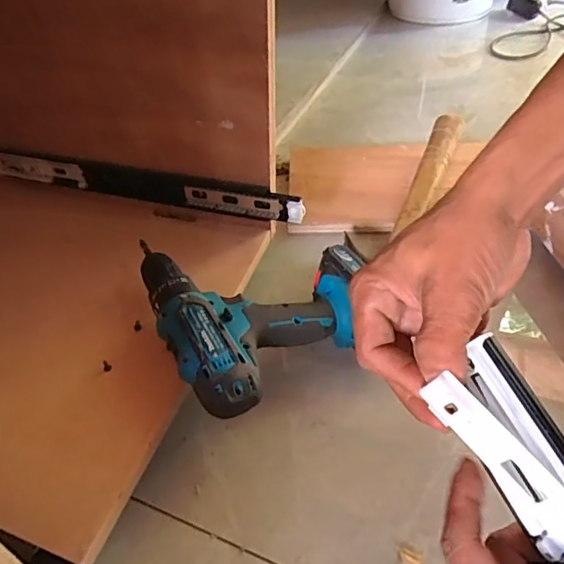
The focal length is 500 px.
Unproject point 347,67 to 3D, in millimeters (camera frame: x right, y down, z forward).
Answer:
(140, -459, 1054)

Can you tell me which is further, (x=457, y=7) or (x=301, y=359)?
(x=457, y=7)

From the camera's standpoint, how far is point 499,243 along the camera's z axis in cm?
26.2

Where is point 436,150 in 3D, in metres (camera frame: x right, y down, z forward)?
(0.208, -0.178, 0.679)

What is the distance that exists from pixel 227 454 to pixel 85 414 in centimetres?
12.8

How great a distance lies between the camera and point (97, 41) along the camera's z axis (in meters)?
0.496

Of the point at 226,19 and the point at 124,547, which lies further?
the point at 226,19

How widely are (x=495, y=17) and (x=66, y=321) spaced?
126.2cm

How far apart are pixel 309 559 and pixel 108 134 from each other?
19.34 inches

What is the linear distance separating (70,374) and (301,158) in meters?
0.474

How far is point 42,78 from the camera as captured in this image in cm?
56.6

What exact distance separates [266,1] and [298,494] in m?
0.426

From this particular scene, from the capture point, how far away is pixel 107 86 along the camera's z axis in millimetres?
536

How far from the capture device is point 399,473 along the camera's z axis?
43.0cm

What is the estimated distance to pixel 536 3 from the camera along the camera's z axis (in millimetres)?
1215

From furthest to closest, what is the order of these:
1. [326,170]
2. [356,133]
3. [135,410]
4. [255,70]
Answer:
[356,133] → [326,170] → [255,70] → [135,410]

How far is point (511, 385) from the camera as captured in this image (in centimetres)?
24.7

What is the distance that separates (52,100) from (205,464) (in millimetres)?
456

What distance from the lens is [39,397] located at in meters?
0.438

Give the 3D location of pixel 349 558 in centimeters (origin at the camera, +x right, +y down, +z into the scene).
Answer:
(5.0, 20.5, 38.1)

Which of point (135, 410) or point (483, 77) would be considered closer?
point (135, 410)

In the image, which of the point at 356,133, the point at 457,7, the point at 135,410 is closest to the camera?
the point at 135,410

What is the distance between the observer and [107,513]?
1.181ft
